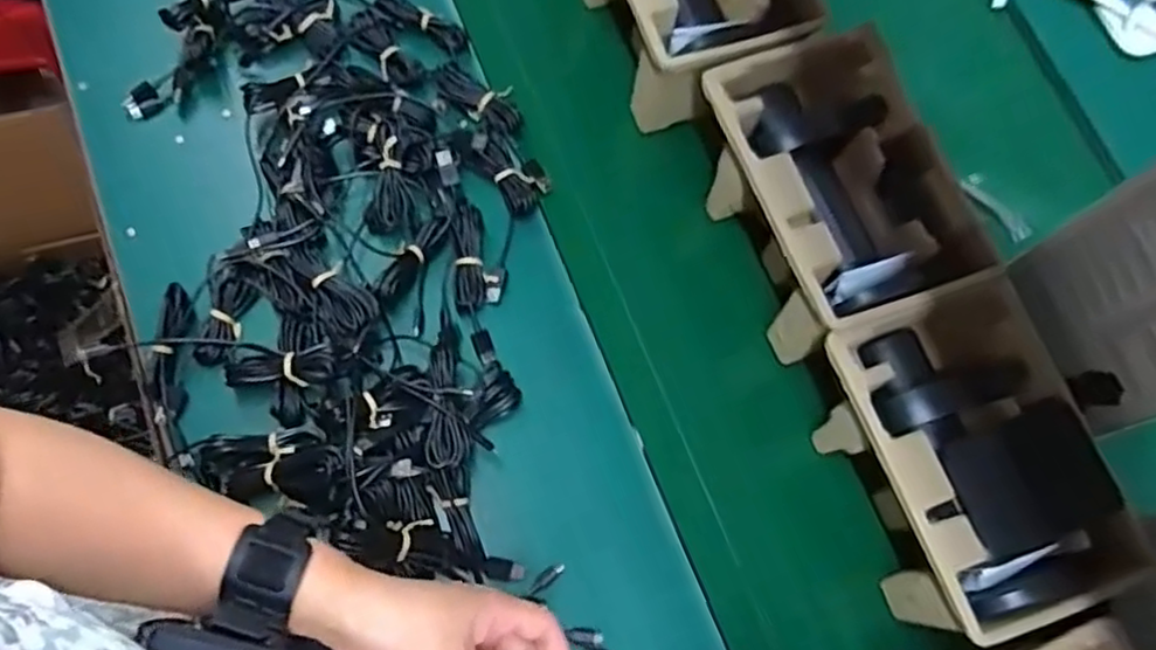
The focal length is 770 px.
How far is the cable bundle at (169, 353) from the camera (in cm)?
59.5
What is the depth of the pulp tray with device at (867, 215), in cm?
60.8
